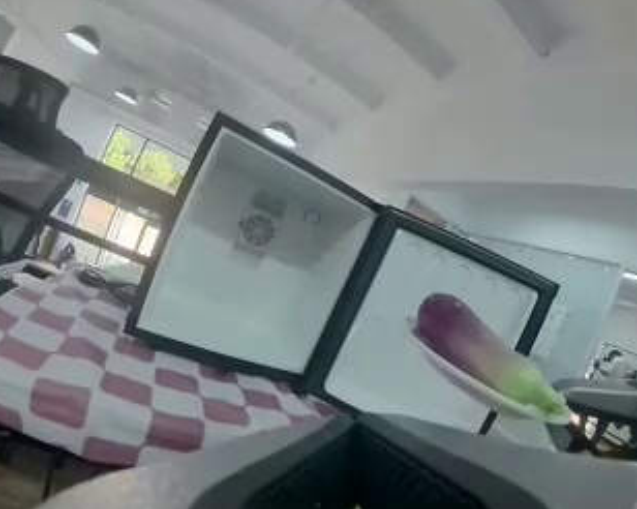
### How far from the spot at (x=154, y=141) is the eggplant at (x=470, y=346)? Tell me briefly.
About 6.53 m, straight-line.

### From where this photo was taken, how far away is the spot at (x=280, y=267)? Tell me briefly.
Roughly 0.89 m from the viewpoint.

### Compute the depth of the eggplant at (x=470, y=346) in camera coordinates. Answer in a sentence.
I'd estimate 0.18 m.

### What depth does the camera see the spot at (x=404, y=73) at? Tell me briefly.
Estimated at 3.71 m.

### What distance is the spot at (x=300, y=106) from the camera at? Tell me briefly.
Around 4.98 m.

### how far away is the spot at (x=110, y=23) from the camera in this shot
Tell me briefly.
Depth: 3.88 m.

